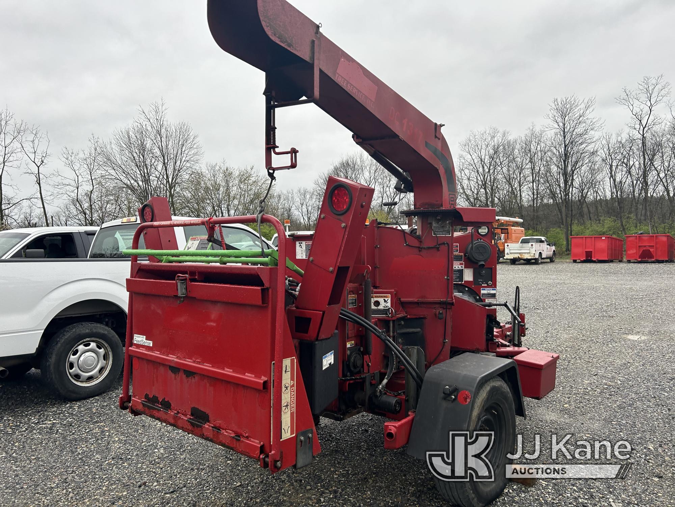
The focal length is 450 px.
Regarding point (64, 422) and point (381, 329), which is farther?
point (64, 422)

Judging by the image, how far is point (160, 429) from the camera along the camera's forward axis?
14.6 feet

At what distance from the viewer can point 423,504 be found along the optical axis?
3107 mm

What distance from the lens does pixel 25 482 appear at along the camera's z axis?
354 centimetres

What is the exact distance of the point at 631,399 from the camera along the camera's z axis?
522cm

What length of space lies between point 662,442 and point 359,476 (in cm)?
284

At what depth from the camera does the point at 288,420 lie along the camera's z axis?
2.44 meters

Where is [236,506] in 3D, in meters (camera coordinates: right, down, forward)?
(-0.70, 1.75, 3.10)

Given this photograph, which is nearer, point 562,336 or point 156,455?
point 156,455

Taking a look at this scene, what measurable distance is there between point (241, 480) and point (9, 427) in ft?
9.47

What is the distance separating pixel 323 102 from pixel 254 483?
2879 mm

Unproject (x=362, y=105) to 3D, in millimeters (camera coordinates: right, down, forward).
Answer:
(181, -1068, 3238)

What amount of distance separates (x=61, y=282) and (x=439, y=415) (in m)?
4.46

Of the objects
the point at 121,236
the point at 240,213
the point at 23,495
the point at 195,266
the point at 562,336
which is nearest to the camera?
the point at 195,266

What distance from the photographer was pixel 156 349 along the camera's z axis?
302 cm

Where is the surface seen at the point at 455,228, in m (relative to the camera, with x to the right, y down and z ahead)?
(1.28, -0.27, 4.84)

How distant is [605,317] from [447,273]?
8564 mm

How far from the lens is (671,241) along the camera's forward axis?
26.3 meters

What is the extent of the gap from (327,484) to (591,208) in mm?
50770

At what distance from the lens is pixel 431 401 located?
3.01m

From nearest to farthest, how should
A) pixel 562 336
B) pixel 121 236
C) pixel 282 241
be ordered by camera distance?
pixel 282 241 < pixel 121 236 < pixel 562 336

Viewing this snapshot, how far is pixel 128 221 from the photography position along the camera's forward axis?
6215 mm

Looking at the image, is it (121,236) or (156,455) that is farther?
(121,236)
